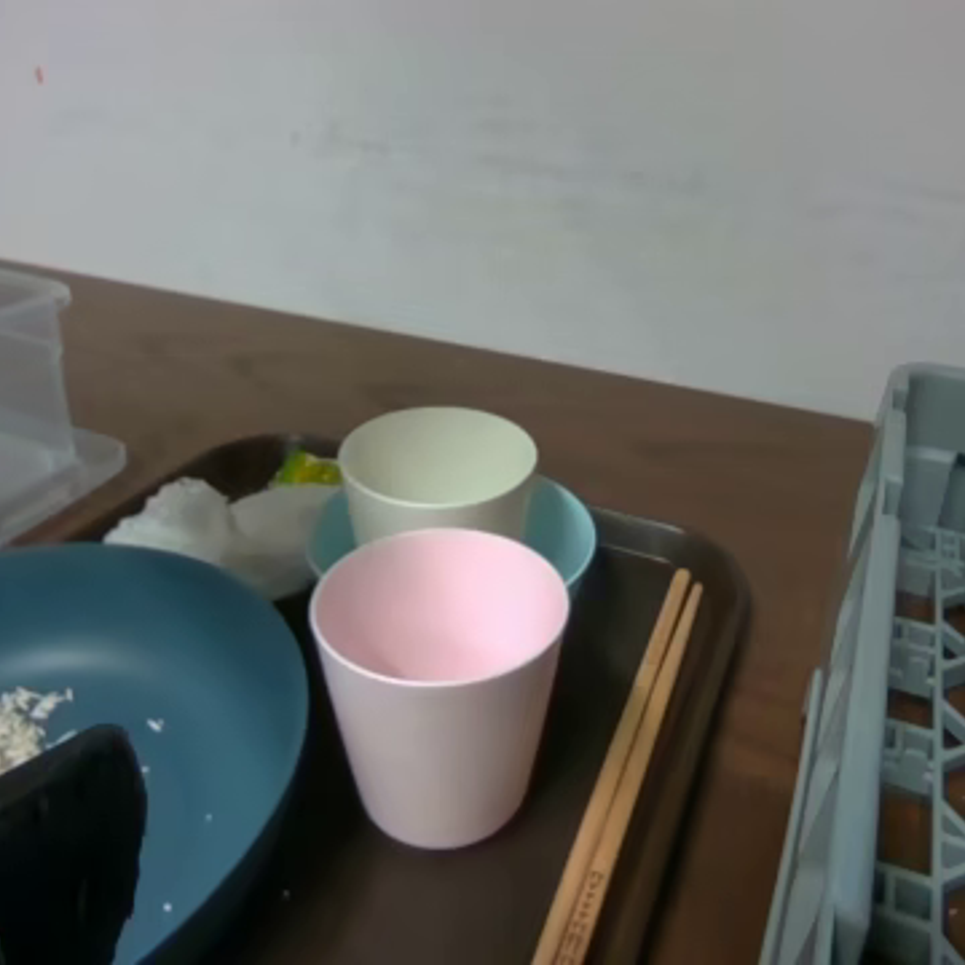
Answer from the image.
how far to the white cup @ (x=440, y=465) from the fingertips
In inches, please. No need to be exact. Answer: 11 inches.
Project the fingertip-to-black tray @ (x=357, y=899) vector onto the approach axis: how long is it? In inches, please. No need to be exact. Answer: 5 inches.
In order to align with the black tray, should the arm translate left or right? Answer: Left.
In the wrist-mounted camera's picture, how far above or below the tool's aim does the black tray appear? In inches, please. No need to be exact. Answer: 6 inches down.
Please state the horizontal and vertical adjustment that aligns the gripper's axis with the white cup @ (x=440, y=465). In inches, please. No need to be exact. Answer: 2 inches left; 3 inches down.
